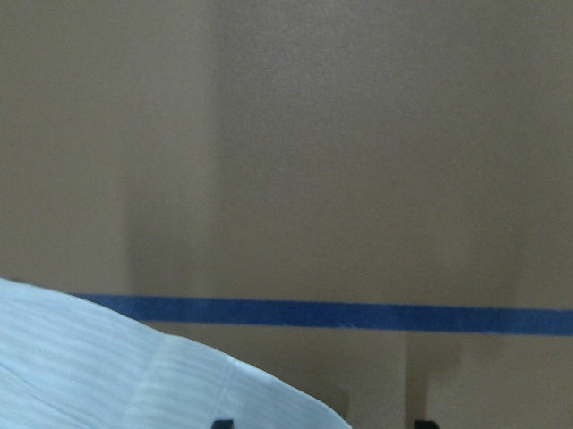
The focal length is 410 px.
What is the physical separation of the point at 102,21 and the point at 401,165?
0.398 ft

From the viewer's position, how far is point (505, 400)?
0.153 meters

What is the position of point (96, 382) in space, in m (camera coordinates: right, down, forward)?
(-0.074, 0.066, 0.159)

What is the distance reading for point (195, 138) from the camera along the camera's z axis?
0.153m

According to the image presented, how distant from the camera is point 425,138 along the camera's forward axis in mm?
148

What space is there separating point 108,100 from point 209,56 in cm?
4.1

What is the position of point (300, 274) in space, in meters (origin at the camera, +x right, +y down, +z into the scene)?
(0.005, 0.023, 0.154)

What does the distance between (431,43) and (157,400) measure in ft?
0.543

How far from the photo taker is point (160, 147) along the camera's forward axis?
154 millimetres

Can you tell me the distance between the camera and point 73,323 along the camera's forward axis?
0.159 meters

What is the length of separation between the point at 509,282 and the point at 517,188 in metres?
0.034

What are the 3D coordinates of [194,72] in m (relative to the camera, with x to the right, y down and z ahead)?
(-0.034, -0.051, 0.151)

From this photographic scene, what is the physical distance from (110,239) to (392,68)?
0.399 ft

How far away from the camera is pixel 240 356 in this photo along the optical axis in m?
0.158

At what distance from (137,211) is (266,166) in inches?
2.03

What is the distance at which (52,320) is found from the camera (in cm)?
15.9

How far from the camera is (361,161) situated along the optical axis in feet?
0.491

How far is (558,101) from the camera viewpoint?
0.144 meters
